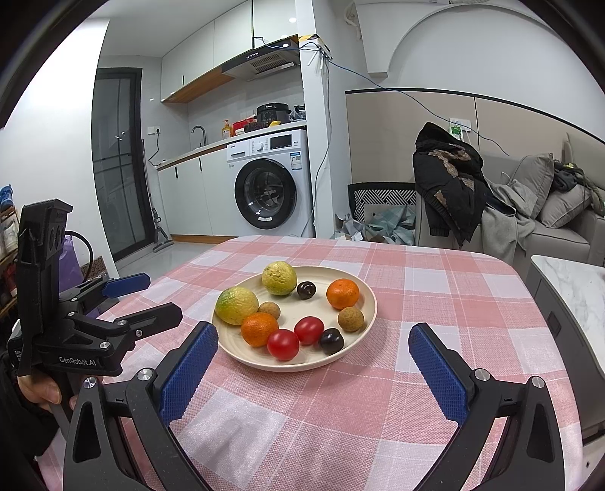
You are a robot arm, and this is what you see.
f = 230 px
1. Quick one: depth of pixel <335, 196>? Give it in meters.
1.42
2. Quick one: depth of pixel <236, 265>? Give it in meters.
0.45
3. Quick one: depth of pixel <259, 107>? Give it in meters.
1.52
4. Quick one: depth of pixel <196, 244>? Give it in meters.
2.07
5. Quick one: depth of pixel <292, 75>? Give it in meters.
1.53
6. Quick one: depth of pixel <425, 331>? Give it in meters.
0.10
